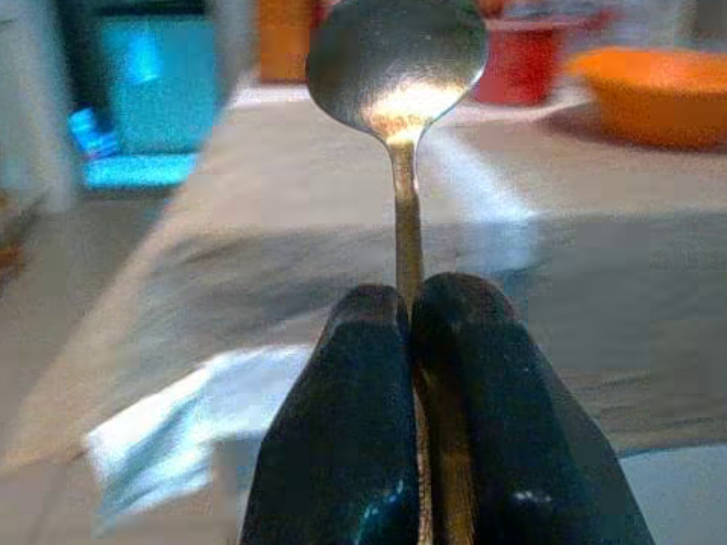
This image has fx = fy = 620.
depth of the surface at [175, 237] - 32.6 centimetres
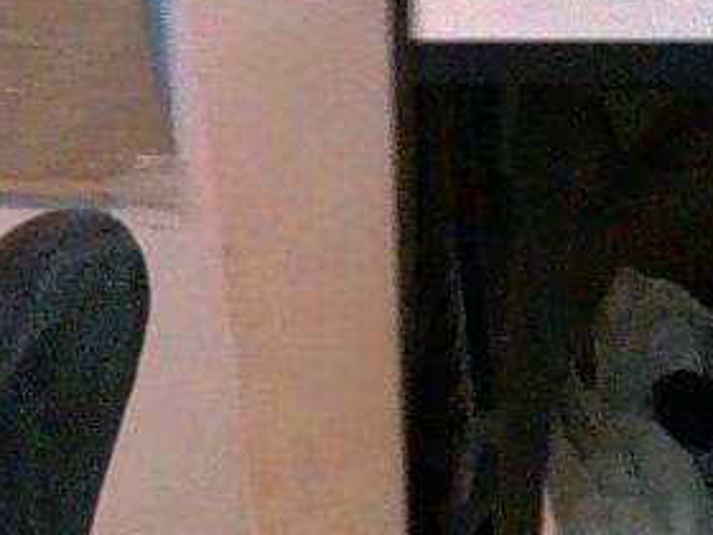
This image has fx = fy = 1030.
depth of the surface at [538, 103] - 39.2 centimetres
